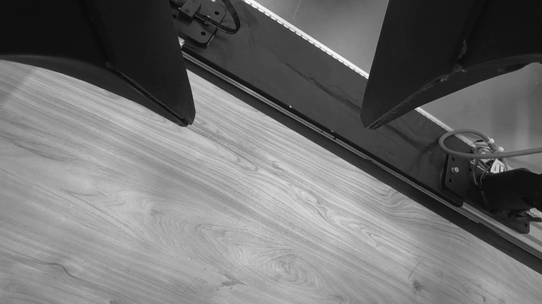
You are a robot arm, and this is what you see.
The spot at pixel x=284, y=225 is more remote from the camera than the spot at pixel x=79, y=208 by 7 cm.
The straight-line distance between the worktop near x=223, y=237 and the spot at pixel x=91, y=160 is 16 cm.
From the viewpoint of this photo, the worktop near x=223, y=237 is 33 cm away.
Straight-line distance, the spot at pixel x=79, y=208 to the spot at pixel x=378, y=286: 36 cm.
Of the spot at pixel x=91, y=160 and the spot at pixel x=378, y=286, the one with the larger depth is the spot at pixel x=378, y=286.
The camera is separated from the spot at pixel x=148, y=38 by 10 cm.
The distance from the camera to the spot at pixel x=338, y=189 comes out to 40 cm.
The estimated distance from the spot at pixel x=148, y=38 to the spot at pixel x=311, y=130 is 33 cm.
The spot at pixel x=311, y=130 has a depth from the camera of 41 cm.
